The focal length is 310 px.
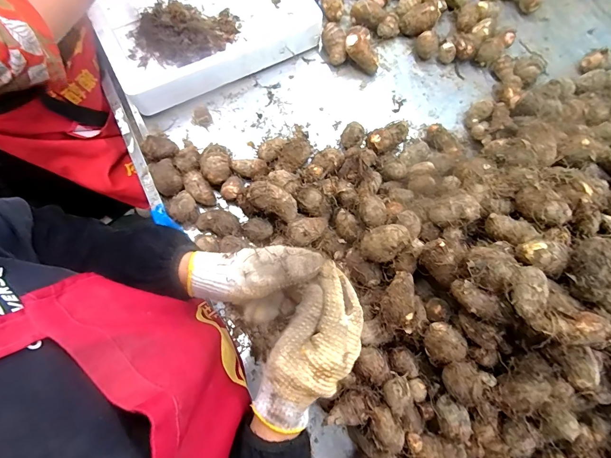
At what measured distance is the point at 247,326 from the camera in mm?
497

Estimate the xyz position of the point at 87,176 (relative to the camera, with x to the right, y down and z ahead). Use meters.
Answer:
(-0.434, -0.105, 0.625)

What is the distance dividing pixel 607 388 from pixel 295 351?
0.382 meters

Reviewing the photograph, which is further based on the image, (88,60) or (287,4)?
(287,4)

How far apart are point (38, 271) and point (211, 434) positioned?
0.193 metres

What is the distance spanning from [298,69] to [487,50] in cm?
36.8

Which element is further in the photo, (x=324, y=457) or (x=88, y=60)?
(x=88, y=60)

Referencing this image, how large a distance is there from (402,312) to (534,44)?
653 millimetres

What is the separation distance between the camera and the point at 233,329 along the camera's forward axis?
0.495m

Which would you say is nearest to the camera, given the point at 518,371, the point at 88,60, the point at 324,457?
the point at 518,371

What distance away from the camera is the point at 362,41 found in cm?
57.2

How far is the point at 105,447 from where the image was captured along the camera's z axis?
0.200 meters

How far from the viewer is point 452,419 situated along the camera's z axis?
38.2cm

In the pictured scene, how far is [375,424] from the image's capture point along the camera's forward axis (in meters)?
0.394

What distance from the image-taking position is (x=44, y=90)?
0.510 metres

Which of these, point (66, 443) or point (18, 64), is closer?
point (66, 443)

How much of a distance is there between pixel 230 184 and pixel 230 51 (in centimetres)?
25.7

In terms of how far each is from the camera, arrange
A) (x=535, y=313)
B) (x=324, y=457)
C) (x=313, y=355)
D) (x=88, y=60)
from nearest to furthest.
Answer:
(x=313, y=355)
(x=535, y=313)
(x=324, y=457)
(x=88, y=60)

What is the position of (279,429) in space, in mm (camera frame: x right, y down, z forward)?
(-24, 183, 286)

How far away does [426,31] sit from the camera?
1.978ft

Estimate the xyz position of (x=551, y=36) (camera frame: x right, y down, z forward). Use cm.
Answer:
(51.7, -40.5, 65.9)

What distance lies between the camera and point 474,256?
36.9 centimetres

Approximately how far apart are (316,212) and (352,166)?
3.85 inches
